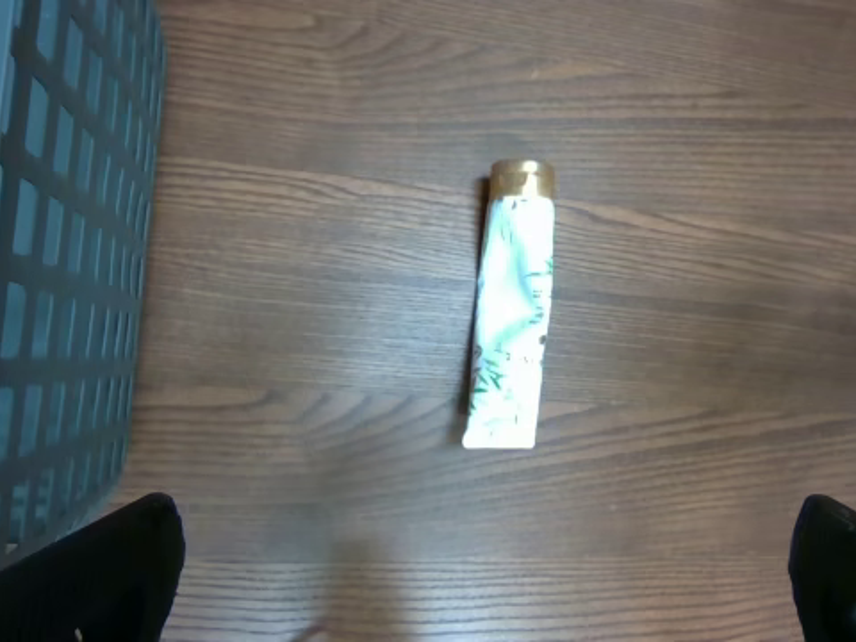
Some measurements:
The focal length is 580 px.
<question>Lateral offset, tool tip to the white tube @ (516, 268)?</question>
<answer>2.8 centimetres to the right</answer>
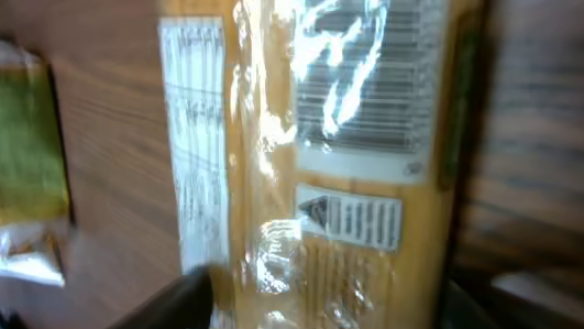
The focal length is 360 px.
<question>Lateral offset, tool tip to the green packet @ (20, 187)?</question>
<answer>20.1 centimetres to the left</answer>
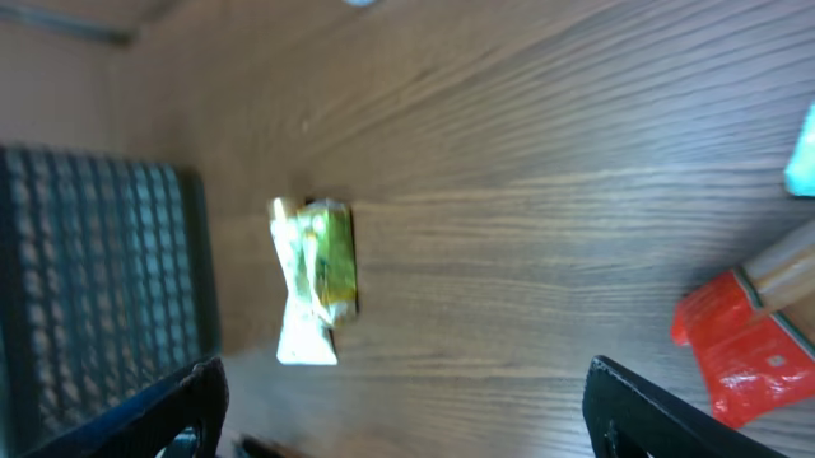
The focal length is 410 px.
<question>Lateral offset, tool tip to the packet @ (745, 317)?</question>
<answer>18.9 centimetres to the right</answer>
